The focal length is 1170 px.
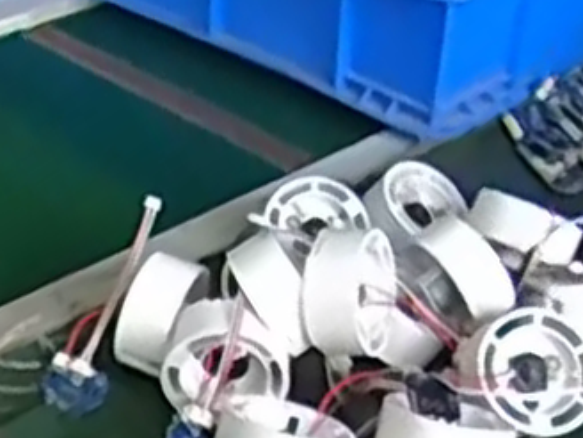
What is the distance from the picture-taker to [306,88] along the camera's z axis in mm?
785

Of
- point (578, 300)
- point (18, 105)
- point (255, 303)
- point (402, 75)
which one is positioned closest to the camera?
point (255, 303)

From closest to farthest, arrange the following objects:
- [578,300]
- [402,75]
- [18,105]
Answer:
1. [578,300]
2. [402,75]
3. [18,105]

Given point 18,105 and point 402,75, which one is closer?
point 402,75

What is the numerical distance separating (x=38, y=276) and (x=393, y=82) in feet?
1.75

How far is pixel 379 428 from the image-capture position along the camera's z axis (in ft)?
1.59

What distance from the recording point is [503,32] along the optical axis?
75.8 cm

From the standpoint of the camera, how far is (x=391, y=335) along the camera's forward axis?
1.730ft

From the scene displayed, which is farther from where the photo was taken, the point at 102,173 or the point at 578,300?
the point at 102,173

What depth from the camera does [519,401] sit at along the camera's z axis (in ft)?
1.69

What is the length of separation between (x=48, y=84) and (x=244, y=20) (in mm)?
316

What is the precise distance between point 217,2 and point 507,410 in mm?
421

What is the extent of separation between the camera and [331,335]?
0.50m

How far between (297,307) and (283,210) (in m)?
0.11

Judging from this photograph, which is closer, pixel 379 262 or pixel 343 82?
pixel 379 262

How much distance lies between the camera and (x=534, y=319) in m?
0.52

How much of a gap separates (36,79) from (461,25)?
49.1cm

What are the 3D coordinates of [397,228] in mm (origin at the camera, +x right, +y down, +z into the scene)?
(54, 5, 607)

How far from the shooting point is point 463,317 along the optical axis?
1.816 ft

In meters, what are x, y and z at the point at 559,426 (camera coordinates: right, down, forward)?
(0.112, 0.087, 0.507)

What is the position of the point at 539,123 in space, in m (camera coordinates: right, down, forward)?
(0.157, -0.061, 0.764)

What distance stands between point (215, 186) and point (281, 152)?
32.8 centimetres

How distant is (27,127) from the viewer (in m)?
1.09
